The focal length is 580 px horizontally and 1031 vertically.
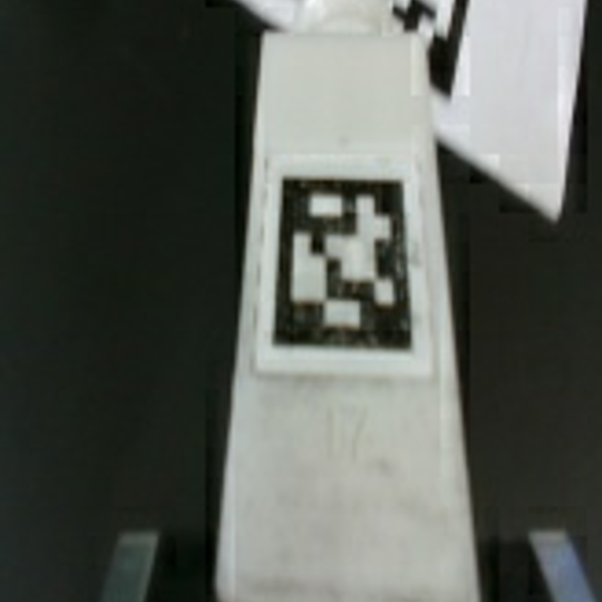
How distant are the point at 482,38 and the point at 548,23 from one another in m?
0.032

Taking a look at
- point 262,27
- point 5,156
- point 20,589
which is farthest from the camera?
point 262,27

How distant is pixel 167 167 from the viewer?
0.216 meters

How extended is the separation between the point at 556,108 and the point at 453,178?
52 millimetres

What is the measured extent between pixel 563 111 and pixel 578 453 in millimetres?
82

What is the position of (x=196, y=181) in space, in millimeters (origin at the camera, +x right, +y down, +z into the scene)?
(-39, -25, 217)

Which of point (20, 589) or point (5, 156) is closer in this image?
point (20, 589)

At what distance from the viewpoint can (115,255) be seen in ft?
0.680

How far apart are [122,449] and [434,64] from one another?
150 millimetres

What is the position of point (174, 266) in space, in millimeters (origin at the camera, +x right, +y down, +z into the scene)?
(-46, -7, 210)

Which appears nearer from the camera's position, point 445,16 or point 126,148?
point 126,148

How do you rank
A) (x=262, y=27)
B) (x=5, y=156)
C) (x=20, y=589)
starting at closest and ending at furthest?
(x=20, y=589)
(x=5, y=156)
(x=262, y=27)

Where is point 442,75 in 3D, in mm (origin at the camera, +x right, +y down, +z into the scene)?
(59, -53, 240)

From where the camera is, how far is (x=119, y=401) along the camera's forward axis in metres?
0.198

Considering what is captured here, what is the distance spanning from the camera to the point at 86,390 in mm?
197

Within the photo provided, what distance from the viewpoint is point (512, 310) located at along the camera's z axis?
225 millimetres

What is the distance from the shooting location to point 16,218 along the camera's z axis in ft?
0.672

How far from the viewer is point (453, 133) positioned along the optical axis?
235 millimetres

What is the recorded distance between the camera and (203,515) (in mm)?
195

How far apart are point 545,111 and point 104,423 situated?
0.188m

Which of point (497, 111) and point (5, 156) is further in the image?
point (497, 111)

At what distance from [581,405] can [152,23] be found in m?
0.185

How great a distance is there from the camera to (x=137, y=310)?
0.205 m
